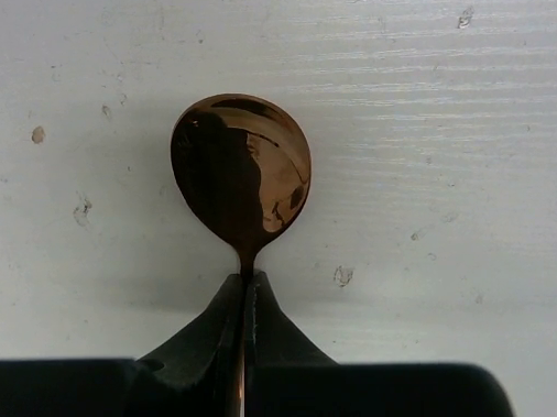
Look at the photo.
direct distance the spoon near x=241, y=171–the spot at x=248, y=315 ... 4.1 centimetres
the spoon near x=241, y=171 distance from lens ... 12.4 centimetres
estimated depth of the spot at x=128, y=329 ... 15.9 centimetres
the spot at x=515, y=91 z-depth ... 12.3 centimetres
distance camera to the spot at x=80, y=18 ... 12.0 centimetres
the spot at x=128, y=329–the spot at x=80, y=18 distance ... 10.6 centimetres
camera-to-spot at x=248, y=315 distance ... 10.6 centimetres
